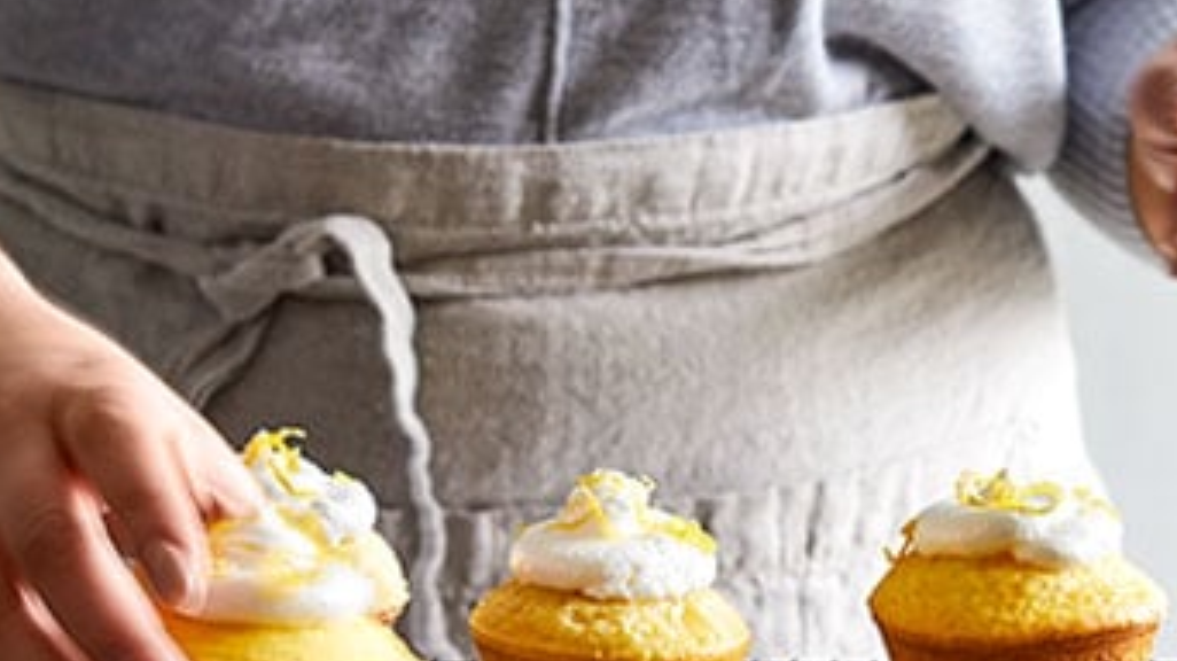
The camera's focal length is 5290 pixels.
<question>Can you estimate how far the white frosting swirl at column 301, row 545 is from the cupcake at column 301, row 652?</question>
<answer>3 cm</answer>
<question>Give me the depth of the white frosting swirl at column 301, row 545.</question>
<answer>120 cm</answer>
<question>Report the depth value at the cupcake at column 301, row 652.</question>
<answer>119 cm</answer>
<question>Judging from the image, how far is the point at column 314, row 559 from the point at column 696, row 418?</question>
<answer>32 cm</answer>
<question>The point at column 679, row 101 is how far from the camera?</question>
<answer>148 cm</answer>
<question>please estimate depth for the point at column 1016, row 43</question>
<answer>153 cm</answer>
